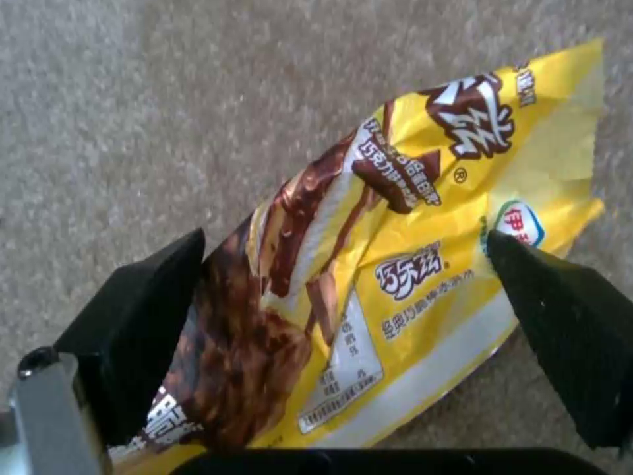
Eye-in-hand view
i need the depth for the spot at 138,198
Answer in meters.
0.135 meters.
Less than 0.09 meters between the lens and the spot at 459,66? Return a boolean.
False
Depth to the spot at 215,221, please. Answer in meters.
0.134 meters.
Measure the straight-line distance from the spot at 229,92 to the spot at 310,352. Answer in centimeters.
9.0 centimeters.
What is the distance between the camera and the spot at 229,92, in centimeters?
13.9 centimeters.
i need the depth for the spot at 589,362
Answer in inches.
3.0 inches.
